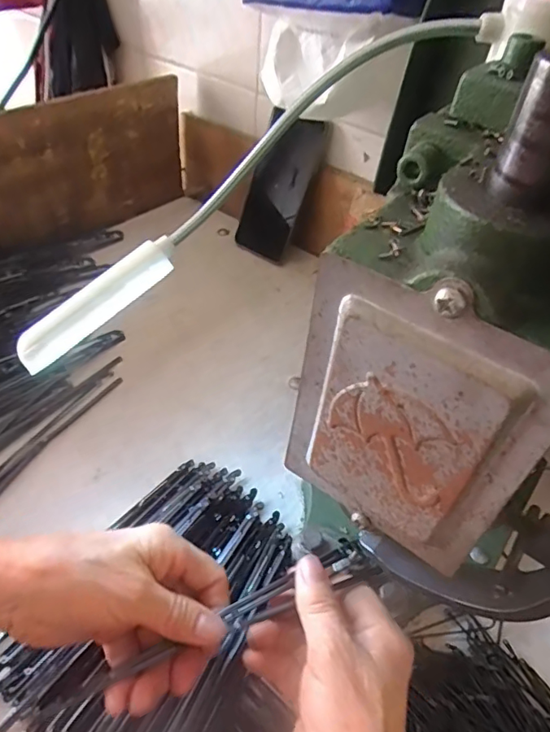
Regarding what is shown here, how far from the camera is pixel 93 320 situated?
0.245 meters

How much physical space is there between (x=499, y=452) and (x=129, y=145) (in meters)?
0.625

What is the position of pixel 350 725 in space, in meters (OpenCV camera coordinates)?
(0.031, 0.150, 0.203)

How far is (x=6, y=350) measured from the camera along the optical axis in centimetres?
47.3

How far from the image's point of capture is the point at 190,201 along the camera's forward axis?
29.76 inches

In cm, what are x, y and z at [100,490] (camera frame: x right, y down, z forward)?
(-13.7, 9.9, 39.6)

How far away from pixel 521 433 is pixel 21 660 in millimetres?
305

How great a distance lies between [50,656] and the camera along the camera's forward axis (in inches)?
11.47

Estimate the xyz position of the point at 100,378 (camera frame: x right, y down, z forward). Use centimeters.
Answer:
(-16.3, 1.3, 48.1)

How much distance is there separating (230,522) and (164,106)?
55.6 centimetres

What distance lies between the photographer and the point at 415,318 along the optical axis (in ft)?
0.534

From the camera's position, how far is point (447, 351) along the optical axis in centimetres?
16.0

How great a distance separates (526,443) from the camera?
160mm

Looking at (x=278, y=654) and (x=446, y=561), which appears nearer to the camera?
(x=446, y=561)

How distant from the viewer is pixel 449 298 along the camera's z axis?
0.150 m

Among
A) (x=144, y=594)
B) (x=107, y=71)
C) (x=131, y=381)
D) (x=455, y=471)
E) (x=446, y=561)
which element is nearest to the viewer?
(x=455, y=471)

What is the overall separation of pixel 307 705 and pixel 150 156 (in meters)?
0.653

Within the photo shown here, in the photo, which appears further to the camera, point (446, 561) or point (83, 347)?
point (83, 347)

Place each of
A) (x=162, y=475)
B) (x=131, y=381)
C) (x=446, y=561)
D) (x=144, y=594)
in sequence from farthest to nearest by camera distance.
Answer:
(x=131, y=381)
(x=162, y=475)
(x=144, y=594)
(x=446, y=561)

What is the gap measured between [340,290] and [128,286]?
116 mm

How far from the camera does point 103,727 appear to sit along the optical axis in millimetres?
267

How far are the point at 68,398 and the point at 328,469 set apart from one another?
0.314m

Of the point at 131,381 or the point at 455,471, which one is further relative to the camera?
the point at 131,381
